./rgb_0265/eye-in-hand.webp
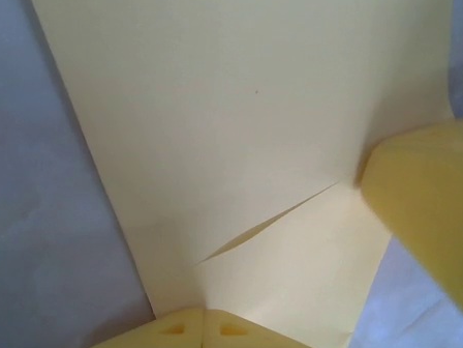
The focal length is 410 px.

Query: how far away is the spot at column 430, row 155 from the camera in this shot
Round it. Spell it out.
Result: eight centimetres
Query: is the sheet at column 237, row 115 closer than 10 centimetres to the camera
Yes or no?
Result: yes
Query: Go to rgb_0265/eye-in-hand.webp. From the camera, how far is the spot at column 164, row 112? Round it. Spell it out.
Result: seven centimetres
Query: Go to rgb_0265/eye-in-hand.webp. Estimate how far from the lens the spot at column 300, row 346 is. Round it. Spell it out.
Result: seven centimetres
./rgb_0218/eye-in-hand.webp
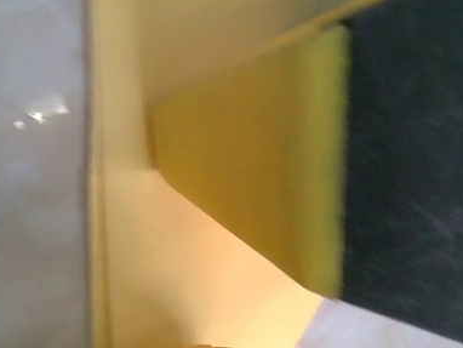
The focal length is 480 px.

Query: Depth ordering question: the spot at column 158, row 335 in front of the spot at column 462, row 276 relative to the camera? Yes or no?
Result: no
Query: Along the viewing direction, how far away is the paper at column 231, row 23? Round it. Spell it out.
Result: ten centimetres
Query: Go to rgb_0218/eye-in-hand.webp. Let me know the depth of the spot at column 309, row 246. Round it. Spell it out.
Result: six centimetres
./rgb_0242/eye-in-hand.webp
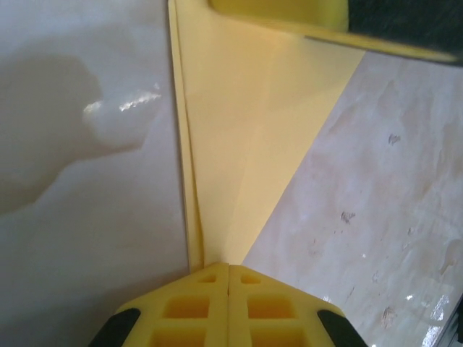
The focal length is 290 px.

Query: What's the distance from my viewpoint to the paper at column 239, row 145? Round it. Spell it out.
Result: nine centimetres
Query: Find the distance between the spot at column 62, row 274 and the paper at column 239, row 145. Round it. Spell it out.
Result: six centimetres
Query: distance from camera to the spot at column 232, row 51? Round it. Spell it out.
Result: eight centimetres
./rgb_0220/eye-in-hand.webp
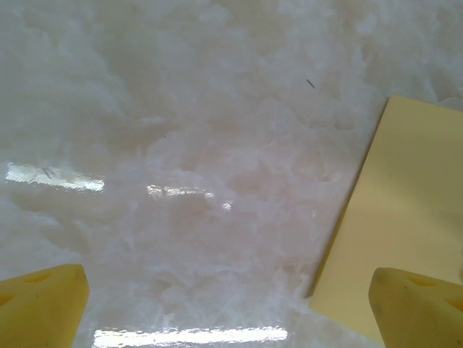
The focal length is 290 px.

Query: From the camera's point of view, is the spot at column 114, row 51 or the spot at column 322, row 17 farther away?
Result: the spot at column 322, row 17
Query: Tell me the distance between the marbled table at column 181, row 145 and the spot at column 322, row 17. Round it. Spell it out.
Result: fifteen centimetres
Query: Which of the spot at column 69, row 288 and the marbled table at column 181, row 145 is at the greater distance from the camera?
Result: the marbled table at column 181, row 145
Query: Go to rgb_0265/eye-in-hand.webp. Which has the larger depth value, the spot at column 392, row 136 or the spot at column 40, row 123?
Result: the spot at column 392, row 136
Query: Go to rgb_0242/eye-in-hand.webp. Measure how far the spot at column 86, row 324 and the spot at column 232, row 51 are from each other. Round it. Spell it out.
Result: eight centimetres
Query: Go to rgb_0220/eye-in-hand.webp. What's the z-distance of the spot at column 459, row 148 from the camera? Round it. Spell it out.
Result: twenty-one centimetres
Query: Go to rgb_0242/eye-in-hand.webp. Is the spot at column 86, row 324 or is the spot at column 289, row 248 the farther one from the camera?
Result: the spot at column 289, row 248
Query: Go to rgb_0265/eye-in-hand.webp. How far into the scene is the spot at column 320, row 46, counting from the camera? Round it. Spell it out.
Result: nine centimetres
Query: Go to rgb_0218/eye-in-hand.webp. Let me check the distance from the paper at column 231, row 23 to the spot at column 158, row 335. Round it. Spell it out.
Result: six centimetres
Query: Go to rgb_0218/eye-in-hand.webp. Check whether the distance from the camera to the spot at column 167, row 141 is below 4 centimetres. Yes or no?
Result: no
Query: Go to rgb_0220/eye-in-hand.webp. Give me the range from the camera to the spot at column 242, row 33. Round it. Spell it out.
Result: twenty centimetres
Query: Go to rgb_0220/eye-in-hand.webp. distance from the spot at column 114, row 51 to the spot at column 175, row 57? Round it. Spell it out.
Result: four centimetres
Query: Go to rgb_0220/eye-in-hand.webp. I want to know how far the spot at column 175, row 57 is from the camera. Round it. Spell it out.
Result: nineteen centimetres
